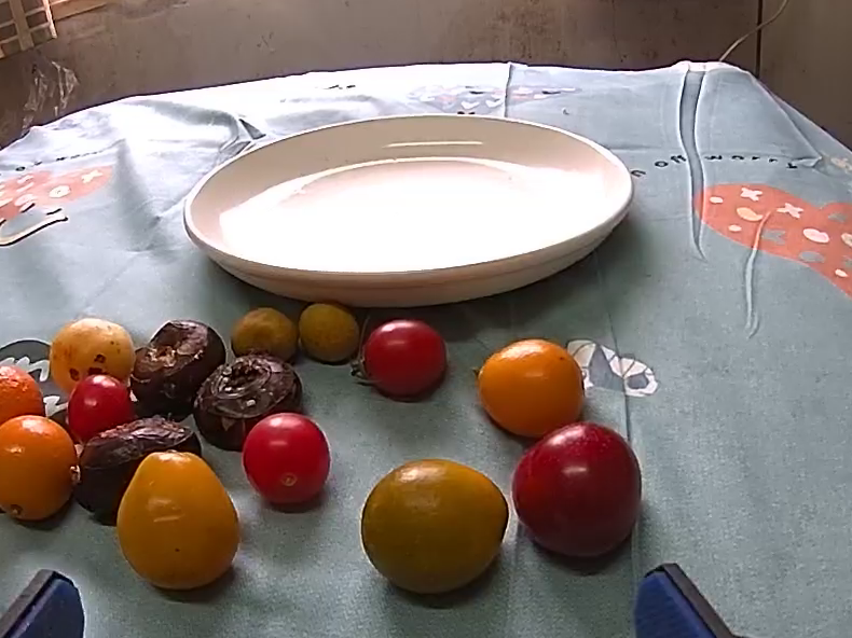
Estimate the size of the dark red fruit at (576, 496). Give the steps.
True span ~ 3.9 cm
Endpoints: (576, 422), (576, 556)
Span in pixels = 556 - 422 = 134 px
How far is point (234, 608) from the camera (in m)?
0.190
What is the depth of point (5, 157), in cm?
65.1
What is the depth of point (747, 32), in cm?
93.4
